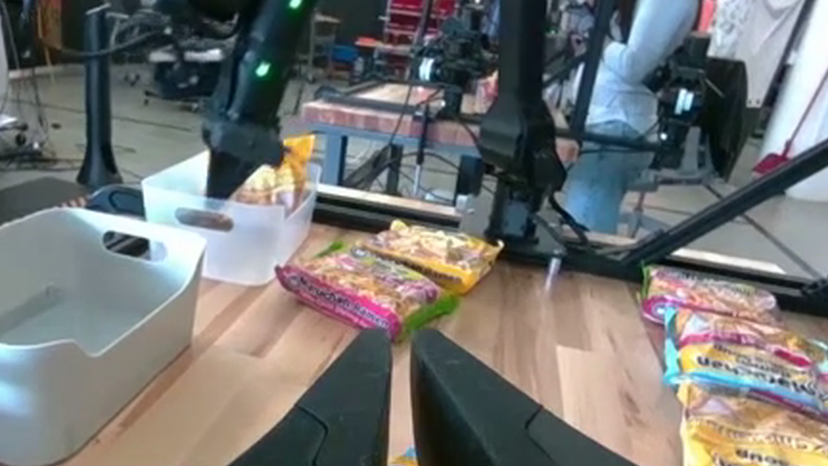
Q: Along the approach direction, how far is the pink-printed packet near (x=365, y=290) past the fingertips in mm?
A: around 395 mm
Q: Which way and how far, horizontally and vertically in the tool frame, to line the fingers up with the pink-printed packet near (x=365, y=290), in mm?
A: right: 2 mm, then down: 159 mm
